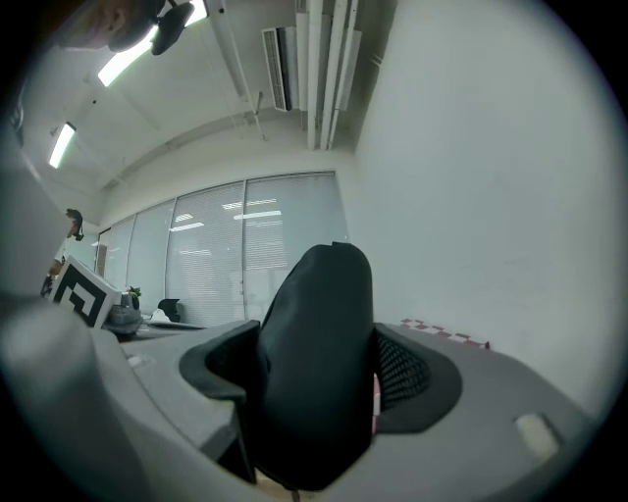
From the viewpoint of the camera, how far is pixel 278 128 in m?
1.749

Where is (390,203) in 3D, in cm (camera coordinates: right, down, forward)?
(59.1, -37.4, 106.7)

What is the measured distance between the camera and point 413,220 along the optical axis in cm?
83.1

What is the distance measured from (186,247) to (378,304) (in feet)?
7.031

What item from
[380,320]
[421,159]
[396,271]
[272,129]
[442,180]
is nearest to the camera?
[442,180]

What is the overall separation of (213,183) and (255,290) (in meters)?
1.424

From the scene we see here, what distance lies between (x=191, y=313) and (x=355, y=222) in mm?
2011

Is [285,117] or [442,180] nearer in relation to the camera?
[442,180]

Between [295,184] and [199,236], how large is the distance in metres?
1.238

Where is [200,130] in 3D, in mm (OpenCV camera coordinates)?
(-1860, -1961, 1655)

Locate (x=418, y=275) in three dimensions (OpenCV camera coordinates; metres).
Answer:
(0.653, 0.152, 0.820)

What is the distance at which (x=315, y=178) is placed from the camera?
159.4cm

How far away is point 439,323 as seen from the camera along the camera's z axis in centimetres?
62.9

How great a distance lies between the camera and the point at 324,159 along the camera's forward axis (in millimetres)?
1639

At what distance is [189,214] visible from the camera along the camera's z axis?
1.477m

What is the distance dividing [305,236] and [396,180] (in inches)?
36.67

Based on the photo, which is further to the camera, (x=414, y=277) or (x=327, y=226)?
(x=327, y=226)

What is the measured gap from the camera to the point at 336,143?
5.569ft

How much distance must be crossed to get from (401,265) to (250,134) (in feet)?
8.152

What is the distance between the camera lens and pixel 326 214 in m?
1.503

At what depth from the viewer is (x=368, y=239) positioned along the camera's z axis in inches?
56.51

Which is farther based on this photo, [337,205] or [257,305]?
[337,205]

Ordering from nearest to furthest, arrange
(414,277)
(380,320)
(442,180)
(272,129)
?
(442,180)
(414,277)
(380,320)
(272,129)
